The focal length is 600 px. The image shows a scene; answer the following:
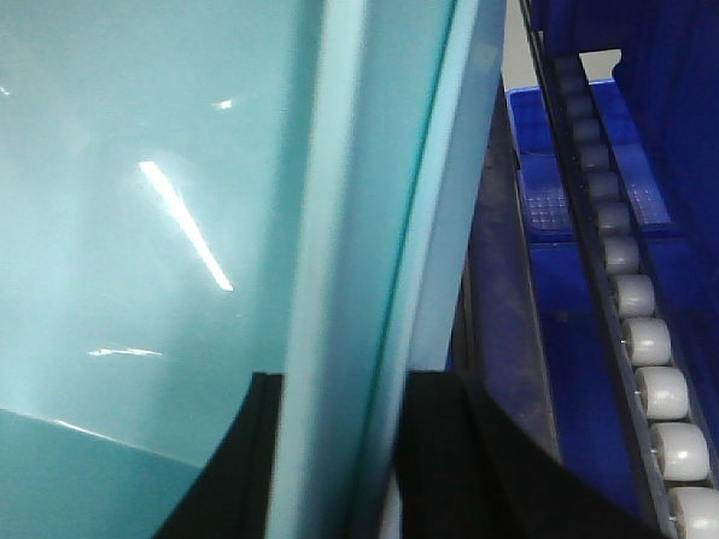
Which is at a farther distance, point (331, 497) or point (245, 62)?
point (245, 62)

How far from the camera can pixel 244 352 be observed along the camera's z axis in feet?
0.697

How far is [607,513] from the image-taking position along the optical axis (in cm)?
7.0

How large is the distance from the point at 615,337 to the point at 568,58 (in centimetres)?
29.4

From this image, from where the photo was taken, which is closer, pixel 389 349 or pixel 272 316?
pixel 389 349

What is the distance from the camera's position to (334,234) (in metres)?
0.084

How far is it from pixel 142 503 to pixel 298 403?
168mm

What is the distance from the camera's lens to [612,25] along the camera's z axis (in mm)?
496

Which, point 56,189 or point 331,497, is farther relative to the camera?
point 56,189

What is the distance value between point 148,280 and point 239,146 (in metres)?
0.057

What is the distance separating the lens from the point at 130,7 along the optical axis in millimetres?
195

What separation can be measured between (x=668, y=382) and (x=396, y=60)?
1.061 feet

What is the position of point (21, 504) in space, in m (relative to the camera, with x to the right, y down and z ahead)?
(-0.120, 0.083, 0.214)

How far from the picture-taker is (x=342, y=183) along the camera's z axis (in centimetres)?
8.4

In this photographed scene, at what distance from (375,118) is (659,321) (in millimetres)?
348

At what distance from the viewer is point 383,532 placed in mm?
99

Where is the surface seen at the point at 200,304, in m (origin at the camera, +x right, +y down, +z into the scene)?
(-0.056, 0.012, 0.209)

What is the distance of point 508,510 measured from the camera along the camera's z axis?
0.070 m

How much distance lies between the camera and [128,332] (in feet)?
0.704

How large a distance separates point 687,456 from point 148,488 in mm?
268

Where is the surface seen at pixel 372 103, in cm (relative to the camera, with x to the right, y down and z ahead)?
(0.2, -2.5, 8.8)
